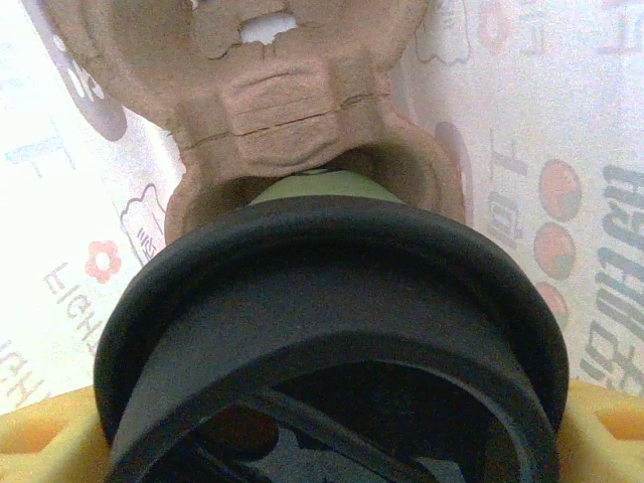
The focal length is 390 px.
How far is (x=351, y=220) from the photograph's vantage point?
0.200 feet

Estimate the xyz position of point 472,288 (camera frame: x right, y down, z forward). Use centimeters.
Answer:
(2.6, 0.8, 6.8)

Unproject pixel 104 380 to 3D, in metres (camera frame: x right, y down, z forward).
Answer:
(-0.040, 0.025, 0.070)

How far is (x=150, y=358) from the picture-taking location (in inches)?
2.56

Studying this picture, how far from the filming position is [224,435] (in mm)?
75

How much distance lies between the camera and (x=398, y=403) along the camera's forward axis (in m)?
0.08

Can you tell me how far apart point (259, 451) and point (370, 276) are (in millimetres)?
44

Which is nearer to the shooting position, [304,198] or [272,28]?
[304,198]

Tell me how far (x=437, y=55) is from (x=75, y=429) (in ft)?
0.54

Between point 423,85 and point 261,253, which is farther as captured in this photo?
point 423,85

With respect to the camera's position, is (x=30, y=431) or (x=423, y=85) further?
(x=423, y=85)

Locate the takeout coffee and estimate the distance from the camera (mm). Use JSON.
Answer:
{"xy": [332, 292], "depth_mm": 57}

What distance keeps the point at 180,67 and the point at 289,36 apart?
0.146 feet

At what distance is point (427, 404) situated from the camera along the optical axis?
7.7 cm

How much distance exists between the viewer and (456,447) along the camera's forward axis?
0.08 metres

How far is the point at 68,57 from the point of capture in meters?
0.15

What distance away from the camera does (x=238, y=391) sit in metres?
0.05

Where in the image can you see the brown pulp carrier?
(271, 91)
